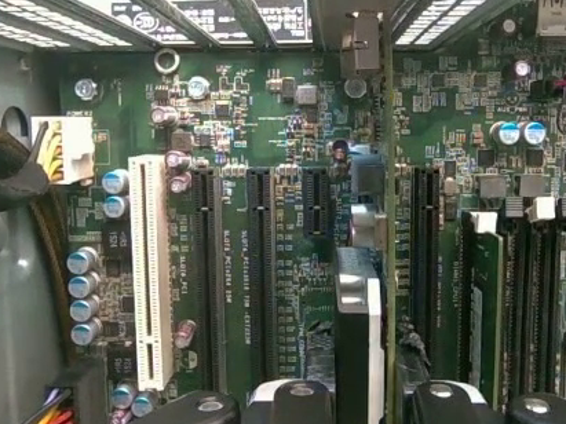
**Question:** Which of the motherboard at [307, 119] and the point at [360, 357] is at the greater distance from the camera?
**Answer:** The motherboard at [307, 119].

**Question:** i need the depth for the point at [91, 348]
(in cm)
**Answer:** 21.8 centimeters.

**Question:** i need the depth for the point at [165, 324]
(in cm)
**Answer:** 20.9 centimeters.

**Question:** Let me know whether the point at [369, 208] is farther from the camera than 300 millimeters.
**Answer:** Nope.

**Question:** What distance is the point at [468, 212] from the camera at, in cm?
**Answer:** 19.7 centimeters.

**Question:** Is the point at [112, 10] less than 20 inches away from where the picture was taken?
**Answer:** Yep.

